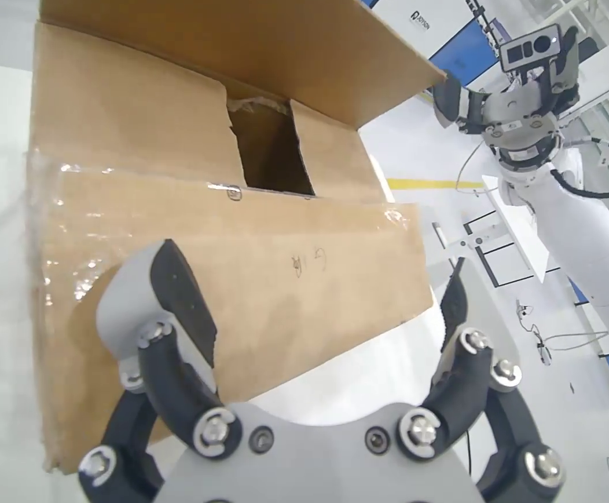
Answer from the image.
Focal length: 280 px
Prompt: Between the spot at pixel 308,141 and the spot at pixel 346,386, how far is it (cm)?
Response: approx. 33.7 cm

Prompt: whats closer to the camera the spot at pixel 506,134 or the spot at pixel 346,386
Response: the spot at pixel 506,134

Prompt: depth check: the spot at pixel 308,141 vs the spot at pixel 409,455, which is farther
Response: the spot at pixel 308,141

Prompt: For my depth test, please say which of the spot at pixel 14,314 and the spot at pixel 136,339 is the farther object.
Response: the spot at pixel 14,314

Prompt: The spot at pixel 51,148 to the spot at pixel 409,455, how far (cm)?
Response: approx. 19.8 cm

Prompt: Tell me how far it is between the spot at pixel 14,314 and the spot at pixel 136,339. Report lengths in cm.
Response: approx. 22.8 cm

